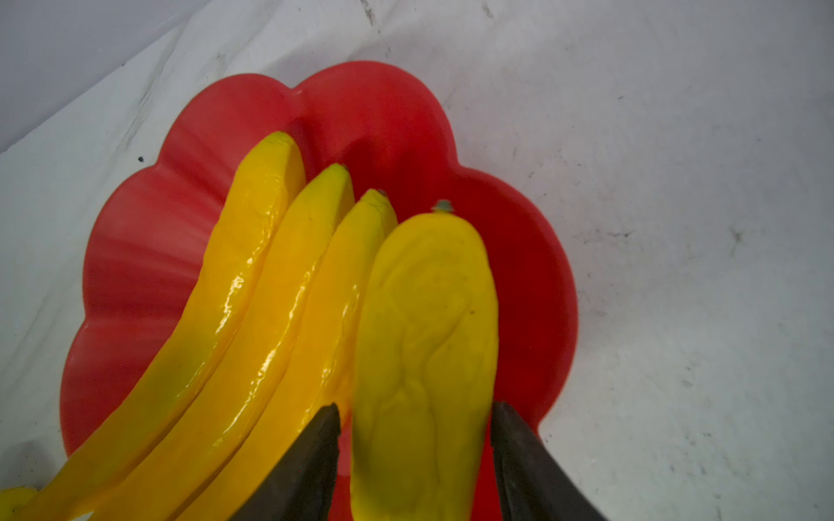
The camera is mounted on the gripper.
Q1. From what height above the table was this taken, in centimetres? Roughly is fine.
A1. 16 cm.

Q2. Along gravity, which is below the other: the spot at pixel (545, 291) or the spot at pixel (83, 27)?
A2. The spot at pixel (83, 27).

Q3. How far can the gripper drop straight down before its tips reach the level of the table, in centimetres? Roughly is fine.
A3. 6 cm.

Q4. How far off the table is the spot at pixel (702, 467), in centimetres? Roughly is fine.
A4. 0 cm.

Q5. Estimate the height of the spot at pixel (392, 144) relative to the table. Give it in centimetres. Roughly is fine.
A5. 4 cm.

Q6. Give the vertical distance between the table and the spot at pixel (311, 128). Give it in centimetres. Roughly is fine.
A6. 4 cm.

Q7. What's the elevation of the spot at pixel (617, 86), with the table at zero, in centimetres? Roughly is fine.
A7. 0 cm.

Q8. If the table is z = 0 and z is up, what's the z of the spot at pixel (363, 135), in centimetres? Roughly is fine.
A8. 4 cm.

